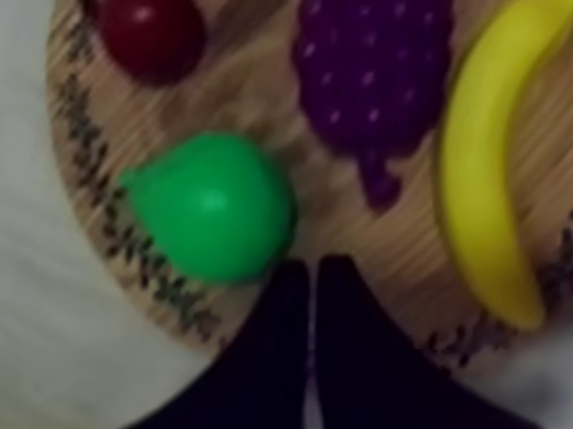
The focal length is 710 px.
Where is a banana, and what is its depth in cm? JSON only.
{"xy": [495, 169], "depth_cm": 28.9}
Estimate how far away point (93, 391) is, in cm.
38.2
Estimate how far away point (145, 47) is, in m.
0.327
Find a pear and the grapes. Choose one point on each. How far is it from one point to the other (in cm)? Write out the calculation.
Pear: pixel (218, 205), depth ≈ 29.6 cm
Grapes: pixel (376, 42), depth ≈ 28.5 cm
Offset across the image ≈ 9.5 cm
Depth offset = 29.6 − 28.5 = 1.1 cm
Straight-line distance = √(offset across the image² + depth offset²) = √(9.5² + 1.1²) = 9.6 cm
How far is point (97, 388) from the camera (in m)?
0.382
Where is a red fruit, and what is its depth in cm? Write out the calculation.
Position in the image: (151, 24)
Opposite edges: (108, 51), (197, 6)
Span in pixels = √((197 − 108)² + (51 − 6)²) = 100 px
True span ≈ 4.8 cm
Distance = focal length × true span / span in pixels = 710 × 4.8 / 100 = 34.1 cm
